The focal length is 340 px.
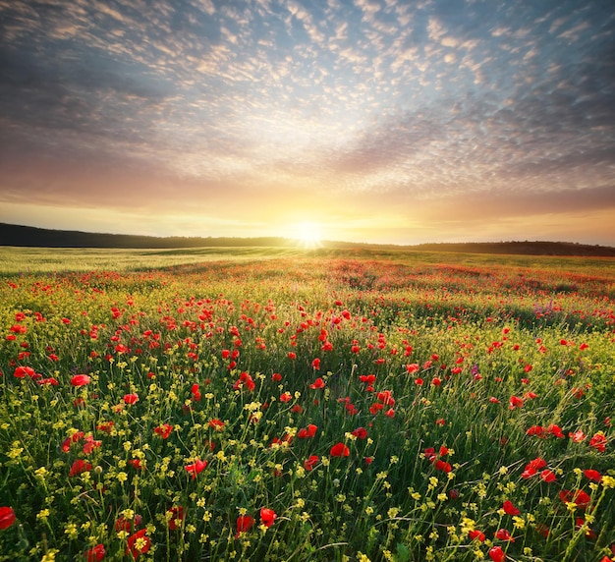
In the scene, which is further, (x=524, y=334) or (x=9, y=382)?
(x=524, y=334)

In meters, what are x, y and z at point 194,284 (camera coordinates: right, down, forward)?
(-3.96, 0.12, 11.88)

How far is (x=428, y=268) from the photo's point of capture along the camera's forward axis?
2256 centimetres

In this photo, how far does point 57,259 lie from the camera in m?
26.1

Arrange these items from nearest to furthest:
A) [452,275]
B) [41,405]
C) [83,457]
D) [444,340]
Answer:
[83,457], [41,405], [444,340], [452,275]

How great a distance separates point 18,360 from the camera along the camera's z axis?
414 centimetres

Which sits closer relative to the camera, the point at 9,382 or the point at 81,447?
the point at 81,447

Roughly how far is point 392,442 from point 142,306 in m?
5.80

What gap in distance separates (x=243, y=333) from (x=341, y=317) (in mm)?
1560

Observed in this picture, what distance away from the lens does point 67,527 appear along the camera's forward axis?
1.76m

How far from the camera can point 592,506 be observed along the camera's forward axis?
2449 mm

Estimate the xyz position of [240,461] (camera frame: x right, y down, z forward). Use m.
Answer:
(-0.47, 1.26, 2.37)

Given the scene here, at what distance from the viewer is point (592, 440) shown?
254 centimetres

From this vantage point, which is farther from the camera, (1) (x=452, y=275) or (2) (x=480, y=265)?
(2) (x=480, y=265)

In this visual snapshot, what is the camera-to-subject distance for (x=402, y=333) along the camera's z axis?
5.73 meters

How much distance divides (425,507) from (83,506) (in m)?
2.06

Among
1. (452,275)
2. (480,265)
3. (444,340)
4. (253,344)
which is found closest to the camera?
(253,344)

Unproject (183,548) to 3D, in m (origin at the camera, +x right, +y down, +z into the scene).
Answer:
(-0.65, 1.41, 1.79)

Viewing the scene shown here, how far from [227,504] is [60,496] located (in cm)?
108

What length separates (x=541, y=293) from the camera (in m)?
14.5

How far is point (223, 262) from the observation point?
24.3 metres

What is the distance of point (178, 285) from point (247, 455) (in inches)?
375

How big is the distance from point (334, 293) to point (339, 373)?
18.3 feet
